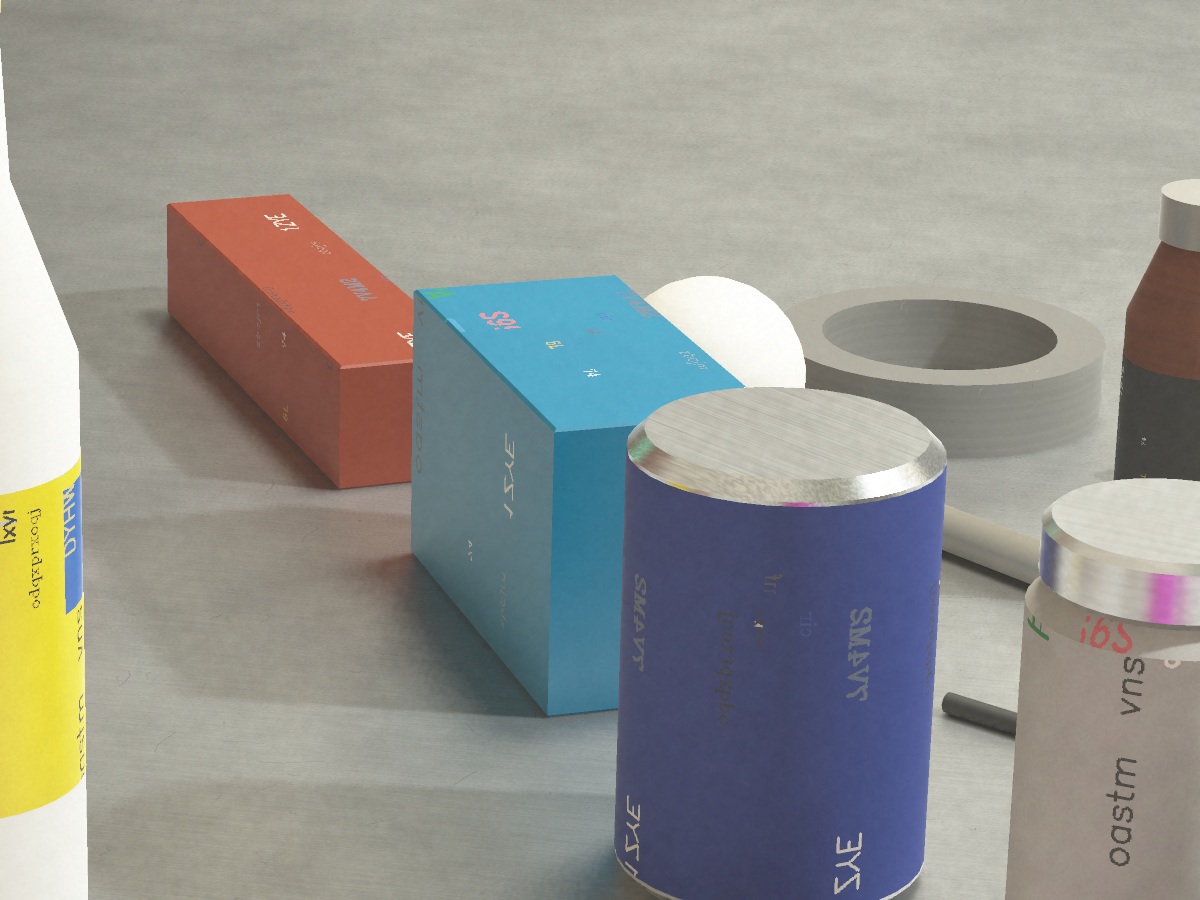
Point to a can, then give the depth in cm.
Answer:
(777,646), 89.3 cm

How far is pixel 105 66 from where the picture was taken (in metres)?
1.690

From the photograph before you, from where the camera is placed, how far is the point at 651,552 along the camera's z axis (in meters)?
0.903

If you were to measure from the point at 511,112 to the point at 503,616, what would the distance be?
60.0 cm

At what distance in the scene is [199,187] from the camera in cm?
151.2

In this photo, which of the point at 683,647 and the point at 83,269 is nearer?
the point at 683,647

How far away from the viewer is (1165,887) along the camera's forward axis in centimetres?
84.5

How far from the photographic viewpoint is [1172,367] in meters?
1.094

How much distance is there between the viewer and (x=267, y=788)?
98.6cm

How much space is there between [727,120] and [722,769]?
0.755m

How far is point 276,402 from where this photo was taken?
124.7 cm

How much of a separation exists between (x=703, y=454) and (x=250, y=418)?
0.382 meters

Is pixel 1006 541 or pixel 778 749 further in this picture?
pixel 1006 541

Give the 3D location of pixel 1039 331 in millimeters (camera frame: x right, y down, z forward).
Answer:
(144, -39, 1296)

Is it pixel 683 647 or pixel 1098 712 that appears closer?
pixel 1098 712

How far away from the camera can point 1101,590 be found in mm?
832

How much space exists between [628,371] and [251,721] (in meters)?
0.136

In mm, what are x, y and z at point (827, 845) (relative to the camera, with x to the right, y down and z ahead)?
(52, 91, 911)
